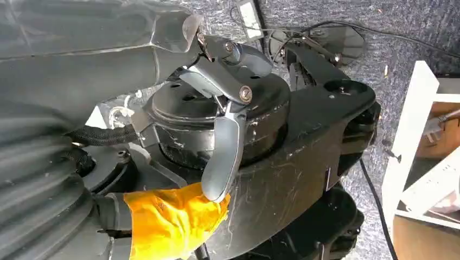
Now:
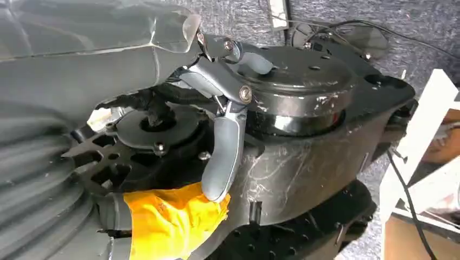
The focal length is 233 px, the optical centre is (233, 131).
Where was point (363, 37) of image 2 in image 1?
[338, 37]
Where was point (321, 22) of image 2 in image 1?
[295, 27]
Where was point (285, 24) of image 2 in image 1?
[259, 33]
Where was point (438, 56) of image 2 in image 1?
[417, 47]
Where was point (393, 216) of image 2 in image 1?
[398, 217]
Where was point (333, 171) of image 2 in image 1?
[285, 197]
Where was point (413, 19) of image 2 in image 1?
[386, 13]
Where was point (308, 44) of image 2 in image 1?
[283, 51]
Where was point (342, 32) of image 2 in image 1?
[317, 34]
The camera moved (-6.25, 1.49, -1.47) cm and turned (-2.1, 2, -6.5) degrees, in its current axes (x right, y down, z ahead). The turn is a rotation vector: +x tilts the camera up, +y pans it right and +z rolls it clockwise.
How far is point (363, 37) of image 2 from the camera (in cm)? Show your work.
Match in image 1: (338, 37)
Lens distortion: small
Without the rotation = (338, 37) rotated by (2.1, -2, 6.5) degrees = (340, 41)
Parallax in x = 340 − 363 = -23 px
Pixels from centre = 340 − 233 = 107 px
Depth = (focal length × move right − pixels from centre × move ahead) / parallax = (233 × (-6.25) − 107 × (-1.47)) / (-23) = (-1456.25 − (-157.29)) / (-23) = -1298.96 / (-23) = 56.5 cm
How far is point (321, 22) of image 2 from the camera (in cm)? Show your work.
Match in image 1: (295, 27)
Lens distortion: small
Without the rotation = (295, 27) rotated by (2.1, -2, 6.5) degrees = (299, 25)
Parallax in x = 299 − 321 = -22 px
Pixels from centre = 299 − 233 = 66 px
Depth = (focal length × move right − pixels from centre × move ahead) / parallax = (233 × (-6.25) − 66 × (-1.47)) / (-22) = (-1456.25 − (-97.02)) / (-22) = -1359.23 / (-22) = 61.8 cm
